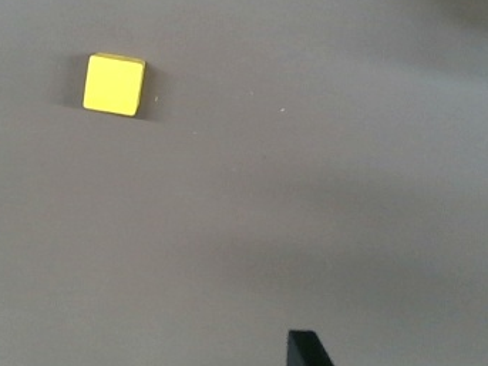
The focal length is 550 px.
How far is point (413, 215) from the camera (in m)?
0.585
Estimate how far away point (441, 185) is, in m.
0.577
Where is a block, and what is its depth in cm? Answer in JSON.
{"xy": [114, 84], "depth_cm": 51.0}
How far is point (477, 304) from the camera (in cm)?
60.6
